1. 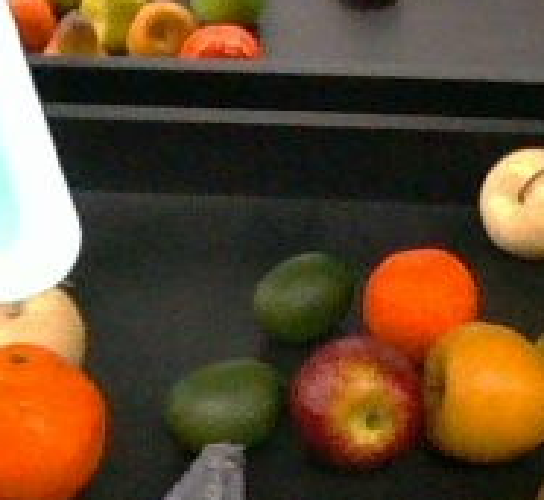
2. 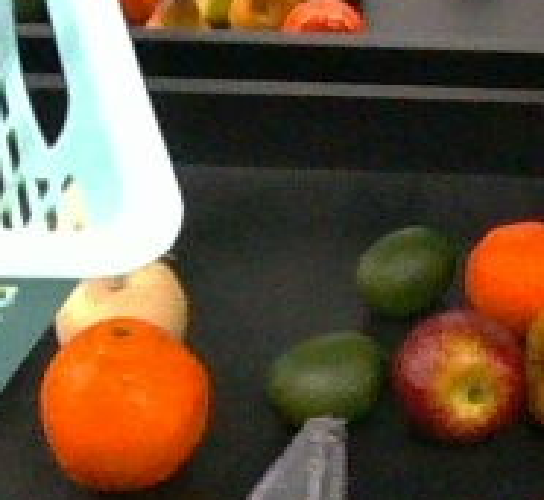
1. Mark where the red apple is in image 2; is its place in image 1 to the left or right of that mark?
left
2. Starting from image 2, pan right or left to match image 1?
right
